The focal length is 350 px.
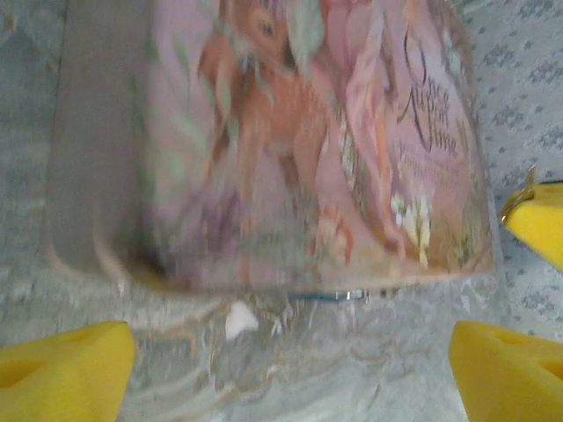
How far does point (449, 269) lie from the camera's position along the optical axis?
0.554 ft

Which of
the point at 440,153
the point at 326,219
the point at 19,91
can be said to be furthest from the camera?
the point at 440,153

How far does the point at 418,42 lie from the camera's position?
0.579 feet

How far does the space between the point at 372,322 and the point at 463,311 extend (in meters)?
0.22

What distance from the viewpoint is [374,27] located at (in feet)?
0.46

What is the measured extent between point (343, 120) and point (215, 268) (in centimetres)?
6.9

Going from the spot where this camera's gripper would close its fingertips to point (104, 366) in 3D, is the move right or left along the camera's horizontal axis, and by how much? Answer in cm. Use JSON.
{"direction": "left", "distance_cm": 4.4}

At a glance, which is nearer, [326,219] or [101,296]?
[326,219]

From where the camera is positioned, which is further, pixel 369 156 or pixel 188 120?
pixel 369 156

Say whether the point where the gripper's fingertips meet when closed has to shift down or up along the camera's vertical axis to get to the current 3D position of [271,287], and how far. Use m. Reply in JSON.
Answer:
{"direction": "up", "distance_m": 0.017}

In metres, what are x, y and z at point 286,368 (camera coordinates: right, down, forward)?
(0.000, 0.091, 0.198)

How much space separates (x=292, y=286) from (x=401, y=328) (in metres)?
0.26

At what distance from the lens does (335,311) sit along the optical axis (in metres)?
0.24

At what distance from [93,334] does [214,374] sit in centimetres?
9.8

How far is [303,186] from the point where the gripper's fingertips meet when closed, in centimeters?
4.2

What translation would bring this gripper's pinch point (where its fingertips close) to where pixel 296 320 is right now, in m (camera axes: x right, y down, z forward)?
(0.005, 0.031, 0.116)

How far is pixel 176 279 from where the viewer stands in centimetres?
6.3

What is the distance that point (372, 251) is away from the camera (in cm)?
11.7

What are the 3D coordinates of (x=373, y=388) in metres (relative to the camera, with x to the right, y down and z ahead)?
(0.067, 0.135, 0.261)

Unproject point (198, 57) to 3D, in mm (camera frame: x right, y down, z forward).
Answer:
(-18, -33, 72)

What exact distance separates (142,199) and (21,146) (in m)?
0.09

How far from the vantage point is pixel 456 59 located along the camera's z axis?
0.731 feet

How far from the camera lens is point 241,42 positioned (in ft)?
0.27

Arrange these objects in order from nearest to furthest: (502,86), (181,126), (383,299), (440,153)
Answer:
(181,126)
(440,153)
(383,299)
(502,86)

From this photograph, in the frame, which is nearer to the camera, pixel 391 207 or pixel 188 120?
pixel 188 120

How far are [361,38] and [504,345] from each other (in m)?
0.11

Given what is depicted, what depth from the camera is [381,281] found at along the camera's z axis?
0.389ft
